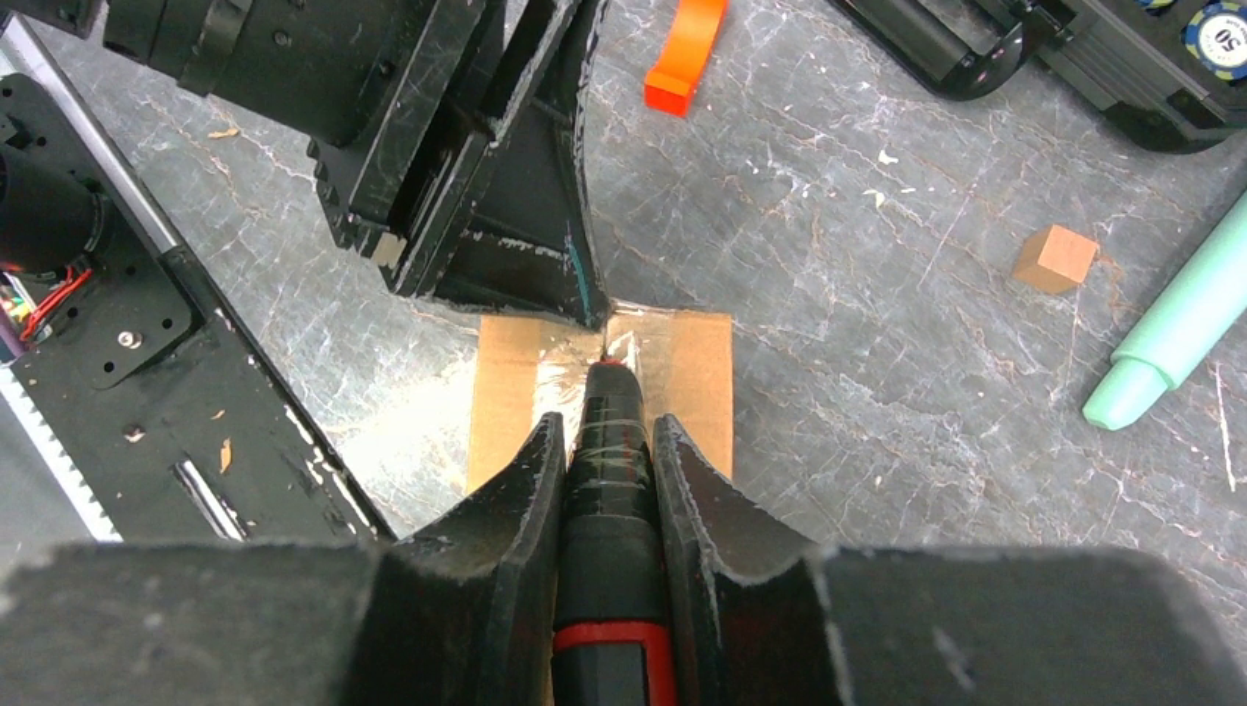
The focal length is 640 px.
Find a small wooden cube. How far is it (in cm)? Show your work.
Pixel: (1058, 253)
Opposite edges: (1041, 290), (1069, 230)
Span in the image = √((1069 - 1041)² + (290 - 230)²) = 66 px
Real span ≈ 3.3 cm
Depth = focal length × real span / span in the image = 640 × 3.3 / 66 = 32.0 cm
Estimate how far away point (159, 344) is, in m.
0.356
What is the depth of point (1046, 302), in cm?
35.2
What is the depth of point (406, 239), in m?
0.169
